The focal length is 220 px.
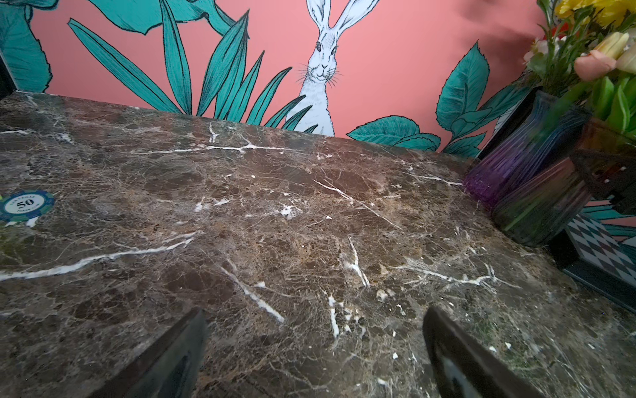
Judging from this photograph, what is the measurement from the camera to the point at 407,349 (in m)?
0.231

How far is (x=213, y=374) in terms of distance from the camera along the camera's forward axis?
17.5 centimetres

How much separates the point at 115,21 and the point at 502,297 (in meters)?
0.713

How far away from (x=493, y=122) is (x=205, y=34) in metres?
0.855

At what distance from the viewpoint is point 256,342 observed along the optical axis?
0.651ft

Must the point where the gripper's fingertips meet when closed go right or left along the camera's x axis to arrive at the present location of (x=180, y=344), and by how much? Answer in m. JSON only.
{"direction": "left", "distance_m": 0.047}

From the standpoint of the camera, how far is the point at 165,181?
11.88 inches

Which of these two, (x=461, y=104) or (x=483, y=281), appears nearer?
(x=483, y=281)

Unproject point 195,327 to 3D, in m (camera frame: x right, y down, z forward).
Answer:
(-0.046, 0.050, 0.089)

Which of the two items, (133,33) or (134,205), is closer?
(134,205)

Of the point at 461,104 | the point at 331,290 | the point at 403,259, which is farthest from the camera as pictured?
the point at 461,104

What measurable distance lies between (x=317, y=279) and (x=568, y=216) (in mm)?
478

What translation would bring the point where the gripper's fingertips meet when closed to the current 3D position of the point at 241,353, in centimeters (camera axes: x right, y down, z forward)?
(-6.0, 7.7, 9.5)

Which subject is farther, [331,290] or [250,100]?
[250,100]

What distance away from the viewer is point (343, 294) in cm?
25.6

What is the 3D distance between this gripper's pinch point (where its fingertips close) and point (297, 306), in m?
0.149

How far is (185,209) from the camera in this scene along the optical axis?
0.916ft

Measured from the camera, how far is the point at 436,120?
664mm

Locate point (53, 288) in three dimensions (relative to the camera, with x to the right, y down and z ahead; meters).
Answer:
(-0.215, 0.074, 0.185)

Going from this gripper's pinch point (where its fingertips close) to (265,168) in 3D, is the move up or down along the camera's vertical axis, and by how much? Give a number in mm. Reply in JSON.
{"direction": "up", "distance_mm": 90}

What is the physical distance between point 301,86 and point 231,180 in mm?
281

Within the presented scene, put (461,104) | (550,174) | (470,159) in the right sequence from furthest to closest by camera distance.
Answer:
(470,159)
(461,104)
(550,174)

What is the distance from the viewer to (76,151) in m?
0.294

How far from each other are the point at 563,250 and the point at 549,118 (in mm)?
240

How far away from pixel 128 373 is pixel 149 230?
22.2cm

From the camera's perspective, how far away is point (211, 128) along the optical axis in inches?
16.78

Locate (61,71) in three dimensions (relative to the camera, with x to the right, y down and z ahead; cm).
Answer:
(-42.3, -19.1, 37.4)
